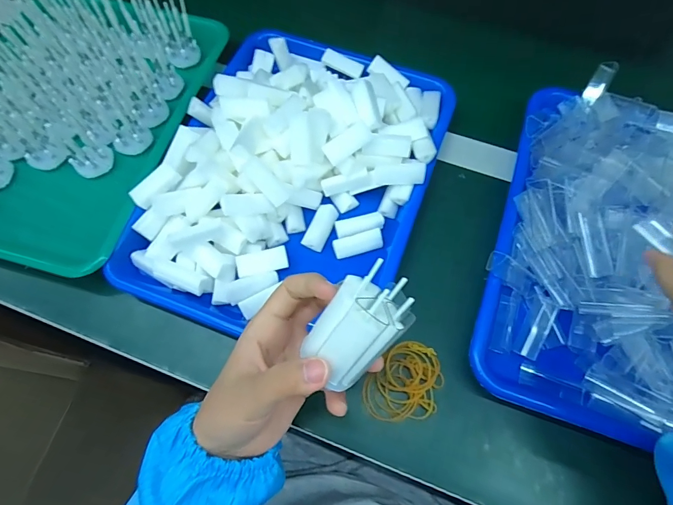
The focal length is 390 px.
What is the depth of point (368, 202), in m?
0.343
